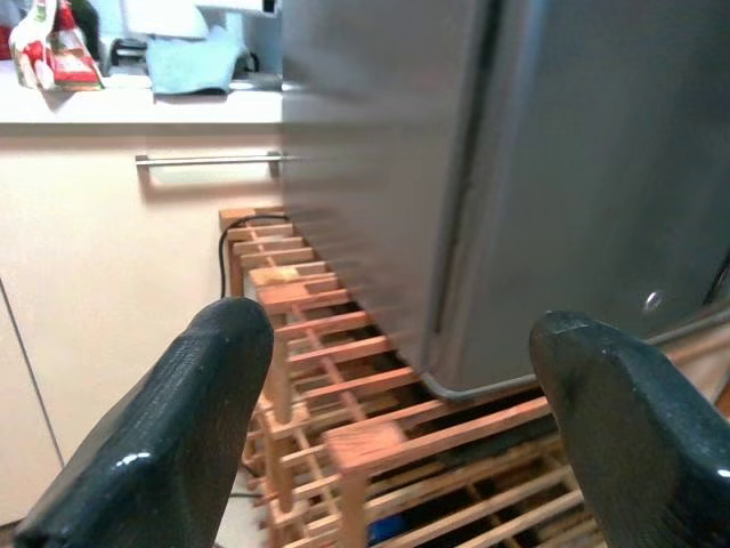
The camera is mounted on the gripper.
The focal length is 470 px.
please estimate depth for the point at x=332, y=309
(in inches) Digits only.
18.6
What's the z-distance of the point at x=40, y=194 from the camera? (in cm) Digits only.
57.4
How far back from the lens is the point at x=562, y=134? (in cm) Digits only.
25.2
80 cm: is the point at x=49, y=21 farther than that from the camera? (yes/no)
No.
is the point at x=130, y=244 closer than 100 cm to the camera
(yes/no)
Yes.
